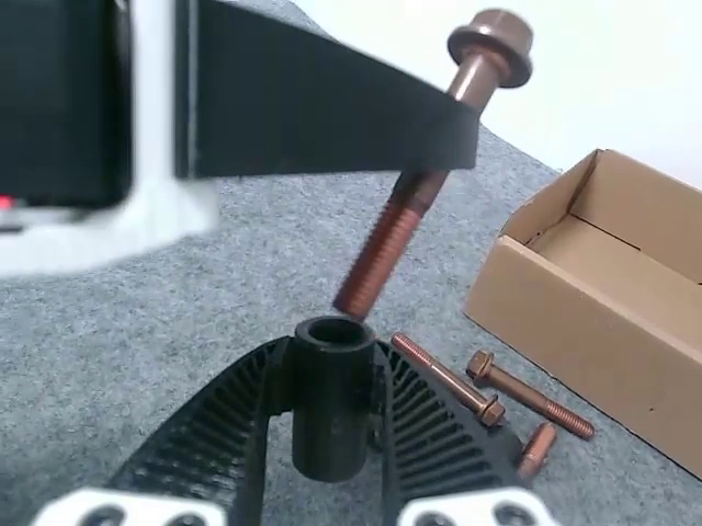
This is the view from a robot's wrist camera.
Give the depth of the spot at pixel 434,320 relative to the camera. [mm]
The camera is 322 mm from the spot at pixel 434,320.
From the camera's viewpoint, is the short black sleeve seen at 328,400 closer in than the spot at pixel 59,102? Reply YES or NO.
NO
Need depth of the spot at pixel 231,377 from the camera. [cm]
10.8 cm.
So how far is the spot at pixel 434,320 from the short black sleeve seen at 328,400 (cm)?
About 21.0 cm.
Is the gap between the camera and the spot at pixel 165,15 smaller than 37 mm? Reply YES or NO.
NO
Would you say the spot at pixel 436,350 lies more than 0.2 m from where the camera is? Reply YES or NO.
YES
